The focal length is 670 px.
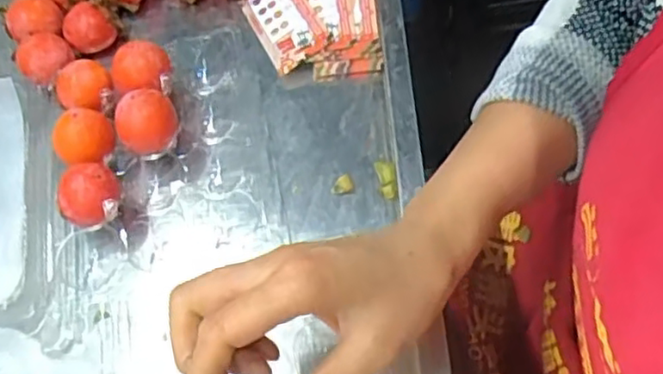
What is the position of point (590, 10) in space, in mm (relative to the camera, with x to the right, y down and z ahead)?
(152, -103, 391)

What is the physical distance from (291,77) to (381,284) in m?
0.254

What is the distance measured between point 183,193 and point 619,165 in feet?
0.995

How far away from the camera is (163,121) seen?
0.482 m

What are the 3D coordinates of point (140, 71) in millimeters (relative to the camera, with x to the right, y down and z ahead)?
(-141, -85, 494)

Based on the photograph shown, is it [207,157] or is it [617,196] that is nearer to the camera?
[617,196]

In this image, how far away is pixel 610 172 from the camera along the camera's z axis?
0.306 meters

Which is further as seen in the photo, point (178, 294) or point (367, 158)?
point (367, 158)

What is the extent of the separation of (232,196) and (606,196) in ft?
0.878

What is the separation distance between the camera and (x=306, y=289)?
30.7 cm

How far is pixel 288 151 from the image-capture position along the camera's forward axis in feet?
1.629

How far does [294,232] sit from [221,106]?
0.124 m

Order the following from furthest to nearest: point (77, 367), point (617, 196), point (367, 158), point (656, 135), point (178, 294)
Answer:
point (367, 158) > point (77, 367) > point (178, 294) > point (617, 196) > point (656, 135)

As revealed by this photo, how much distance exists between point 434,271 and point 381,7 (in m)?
0.270

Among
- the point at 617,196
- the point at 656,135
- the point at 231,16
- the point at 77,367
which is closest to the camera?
the point at 656,135

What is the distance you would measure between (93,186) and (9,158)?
0.318 feet

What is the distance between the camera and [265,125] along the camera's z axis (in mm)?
514

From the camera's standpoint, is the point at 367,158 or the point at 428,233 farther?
the point at 367,158

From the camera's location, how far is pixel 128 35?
0.580m

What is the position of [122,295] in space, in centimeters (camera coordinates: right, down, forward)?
(-14.3, 7.4, 45.6)

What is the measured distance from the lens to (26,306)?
0.439 meters

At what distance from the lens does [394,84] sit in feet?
1.632

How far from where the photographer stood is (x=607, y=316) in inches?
11.58
